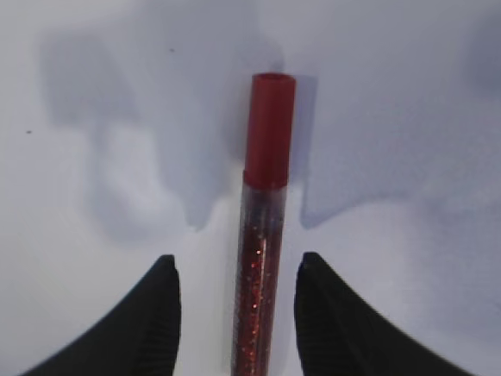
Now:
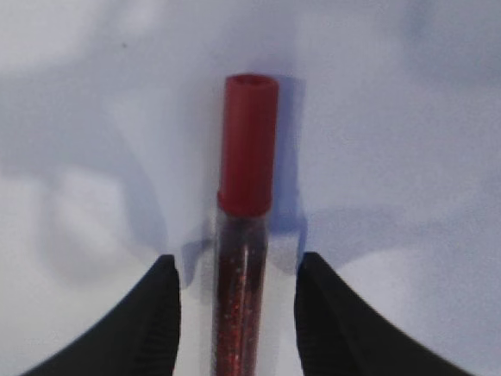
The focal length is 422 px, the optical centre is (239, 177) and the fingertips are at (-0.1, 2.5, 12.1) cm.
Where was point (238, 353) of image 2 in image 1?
[258, 313]
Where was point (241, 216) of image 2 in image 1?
[262, 189]
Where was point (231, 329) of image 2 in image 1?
[252, 291]
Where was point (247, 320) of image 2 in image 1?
[267, 283]
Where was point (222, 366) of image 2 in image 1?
[243, 325]
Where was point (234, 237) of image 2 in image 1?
[256, 207]
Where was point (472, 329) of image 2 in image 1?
[470, 301]
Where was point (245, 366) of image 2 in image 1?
[264, 325]
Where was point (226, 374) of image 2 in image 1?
[247, 333]
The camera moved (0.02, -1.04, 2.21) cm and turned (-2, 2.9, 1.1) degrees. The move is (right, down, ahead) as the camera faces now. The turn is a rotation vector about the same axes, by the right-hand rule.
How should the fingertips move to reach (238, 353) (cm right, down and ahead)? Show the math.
In image 1: (258, 313)
Lens distortion: small
With the camera's turn undone = (258, 313) rotated by (2, -2.9, -1.1) degrees = (239, 297)
Parallax in y = 297 − 353 = -56 px
Pixels from centre = 297 − 177 = 120 px
Depth = (focal length × move down − pixels from centre × move ahead) ÷ parallax = (422 × (-1.04) − 120 × 2.21) ÷ (-56) = (-438.88 − 265.2) ÷ (-56) = -704.08 ÷ (-56) = 12.6 cm
Right of the camera = (x − centre x) × depth ÷ focal length = (238 − 239) × 12.6 ÷ 422 = 0.0 cm
Down from the camera = (y − centre y) × depth ÷ focal length = (353 − 177) × 12.6 ÷ 422 = 5.3 cm
From the fingertips = (right, down, depth) − fingertips = (0.0, 5.3, 12.6) − (-0.1, 2.5, 12.1) = (0.1, 2.8, 0.5) cm
Would the fingertips close on that exact spot? no
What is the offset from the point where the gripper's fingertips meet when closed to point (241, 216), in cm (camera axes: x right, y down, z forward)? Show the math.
In image 1: (262, 189)
Lens distortion: small
With the camera's turn undone = (262, 189) rotated by (2, -2.9, -1.1) degrees = (241, 174)
Parallax in y = 174 − 216 = -42 px
Pixels from centre = 174 − 177 = -3 px
Depth = (focal length × move down − pixels from centre × move ahead) ÷ parallax = (422 × (-1.04) − (-3) × 2.21) ÷ (-42) = (-438.88 − (-6.63)) ÷ (-42) = -432.25 ÷ (-42) = 10.3 cm
Right of the camera = (x − centre x) × depth ÷ focal length = (241 − 239) × 10.3 ÷ 422 = 0.0 cm
Down from the camera = (y − centre y) × depth ÷ focal length = (216 − 177) × 10.3 ÷ 422 = 1.0 cm
From the fingertips = (right, down, depth) − fingertips = (0.0, 1.0, 10.3) − (-0.1, 2.5, 12.1) = (0.1, -1.5, -1.8) cm
Would the fingertips close on that exact spot? no
